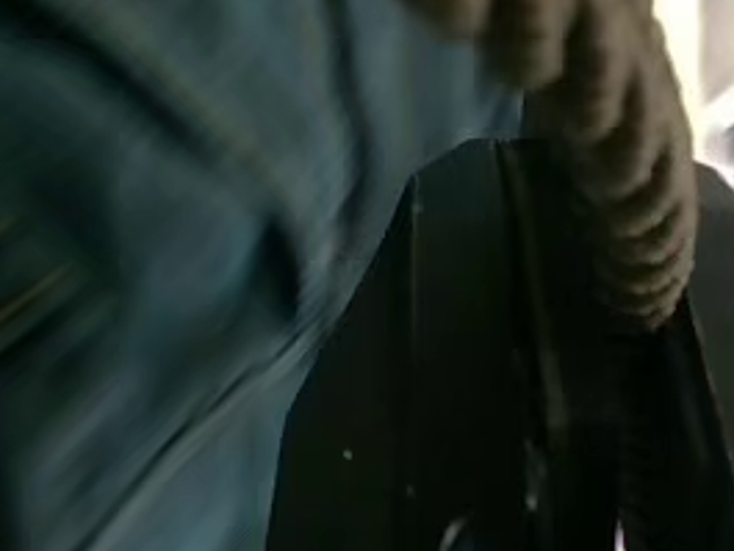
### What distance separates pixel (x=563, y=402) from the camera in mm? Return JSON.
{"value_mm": 63}

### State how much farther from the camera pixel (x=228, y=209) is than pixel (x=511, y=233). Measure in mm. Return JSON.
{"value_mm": 105}

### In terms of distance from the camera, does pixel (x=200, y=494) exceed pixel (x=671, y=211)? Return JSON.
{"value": true}

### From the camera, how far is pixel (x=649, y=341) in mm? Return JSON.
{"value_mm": 67}

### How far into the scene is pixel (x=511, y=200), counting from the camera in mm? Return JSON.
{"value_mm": 77}

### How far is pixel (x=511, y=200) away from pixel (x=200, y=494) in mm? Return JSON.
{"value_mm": 112}

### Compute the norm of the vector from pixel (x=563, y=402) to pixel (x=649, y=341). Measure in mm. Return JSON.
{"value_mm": 8}

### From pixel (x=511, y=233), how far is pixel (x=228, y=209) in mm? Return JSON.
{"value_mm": 110}

